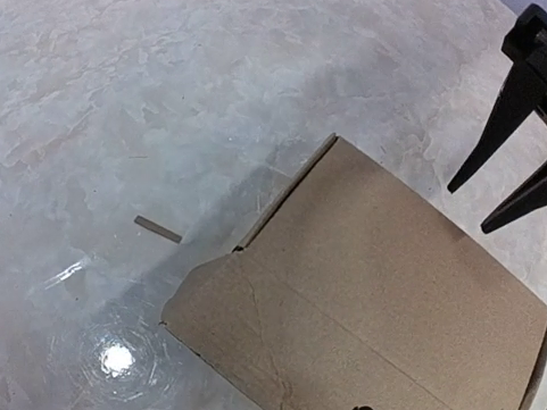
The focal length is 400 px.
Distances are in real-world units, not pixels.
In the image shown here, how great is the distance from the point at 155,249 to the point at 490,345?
0.636ft

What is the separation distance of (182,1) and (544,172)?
12.56 inches

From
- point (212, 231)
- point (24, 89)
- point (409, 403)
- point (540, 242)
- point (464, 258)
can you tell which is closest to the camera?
point (409, 403)

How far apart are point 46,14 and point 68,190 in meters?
0.198

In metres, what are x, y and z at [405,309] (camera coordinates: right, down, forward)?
(0.063, 0.049, 0.179)

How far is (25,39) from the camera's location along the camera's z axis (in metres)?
0.282

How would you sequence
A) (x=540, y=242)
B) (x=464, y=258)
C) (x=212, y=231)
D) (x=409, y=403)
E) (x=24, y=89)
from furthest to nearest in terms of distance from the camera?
(x=540, y=242) → (x=24, y=89) → (x=212, y=231) → (x=464, y=258) → (x=409, y=403)

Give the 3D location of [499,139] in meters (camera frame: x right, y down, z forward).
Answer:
(0.114, -0.034, 0.179)

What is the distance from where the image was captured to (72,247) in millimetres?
216

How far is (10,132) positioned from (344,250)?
0.238 m

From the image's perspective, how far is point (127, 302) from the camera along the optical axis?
0.686 ft

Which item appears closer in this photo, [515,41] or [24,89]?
[515,41]

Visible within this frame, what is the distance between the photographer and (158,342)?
0.203m

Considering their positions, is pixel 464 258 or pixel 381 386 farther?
pixel 464 258

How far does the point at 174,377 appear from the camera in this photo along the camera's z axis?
0.196 meters

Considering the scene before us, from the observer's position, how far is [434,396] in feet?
0.533

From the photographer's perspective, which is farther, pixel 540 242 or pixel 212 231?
pixel 540 242

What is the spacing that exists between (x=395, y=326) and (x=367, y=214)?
5.8 cm

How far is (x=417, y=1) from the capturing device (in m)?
0.413

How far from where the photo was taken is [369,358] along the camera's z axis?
0.545 ft

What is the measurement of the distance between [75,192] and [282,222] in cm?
13.6

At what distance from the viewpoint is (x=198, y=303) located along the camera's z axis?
0.163 metres

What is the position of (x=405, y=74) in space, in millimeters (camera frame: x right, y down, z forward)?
(120, -119, 340)
